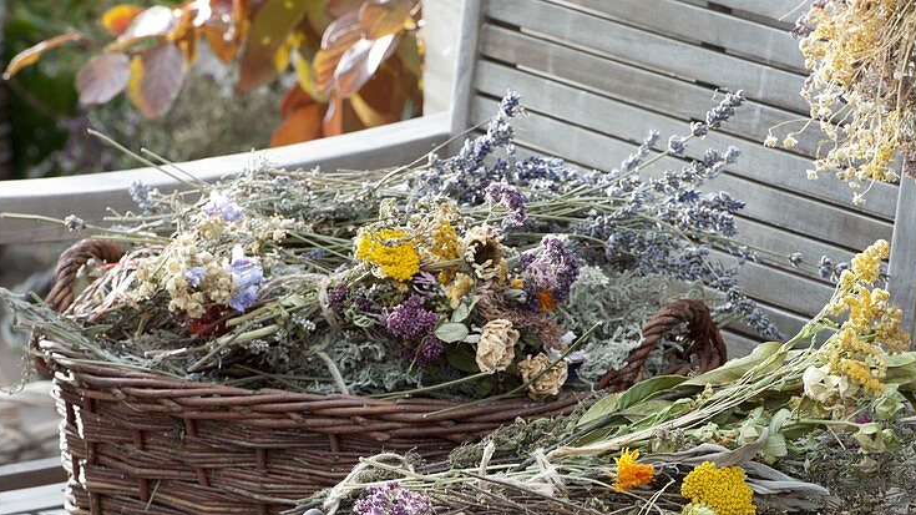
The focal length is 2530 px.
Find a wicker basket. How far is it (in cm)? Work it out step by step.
Pixel: (254, 438)
Endpoints: (62, 460), (720, 362)
Size in the image = sqrt((720 - 62)^2 + (460 - 362)^2) = 665 px
Actual size: about 54.7 cm
Distance from the camera = focal length * actual size / size in the image = 2530 * 54.7 / 665 = 208.1 cm
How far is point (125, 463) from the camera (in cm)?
212.7
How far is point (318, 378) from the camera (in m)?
2.11
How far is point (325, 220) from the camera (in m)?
2.27
